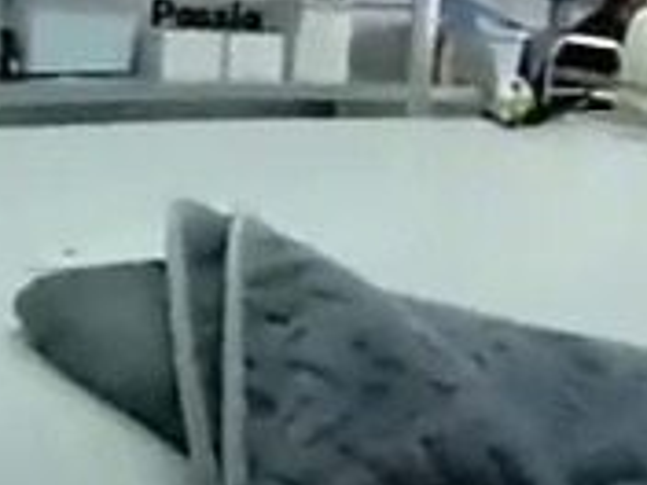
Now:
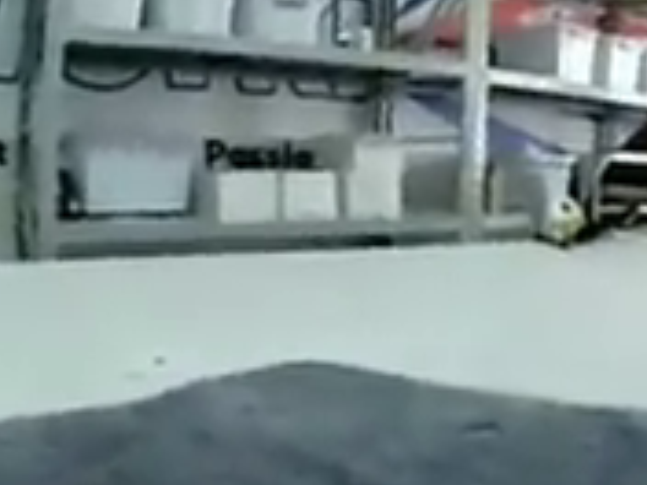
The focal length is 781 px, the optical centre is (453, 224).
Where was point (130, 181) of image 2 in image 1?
[73, 41]
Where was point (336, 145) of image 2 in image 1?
[286, 7]
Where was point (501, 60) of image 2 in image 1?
out of view
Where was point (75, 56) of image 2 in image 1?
out of view
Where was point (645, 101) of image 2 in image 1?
out of view
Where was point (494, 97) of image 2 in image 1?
out of view
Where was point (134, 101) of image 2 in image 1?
out of view
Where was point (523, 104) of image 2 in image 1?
out of view
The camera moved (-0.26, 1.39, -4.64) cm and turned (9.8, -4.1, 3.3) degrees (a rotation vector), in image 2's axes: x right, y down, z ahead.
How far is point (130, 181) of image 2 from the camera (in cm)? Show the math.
Match in image 1: (73, 41)
Lens distortion: too large to triangulate
Estimated depth ~ 234.8 cm
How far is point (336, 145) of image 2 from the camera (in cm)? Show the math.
Match in image 1: (286, 7)
Lens distortion: too large to triangulate
Estimated depth ~ 297.4 cm
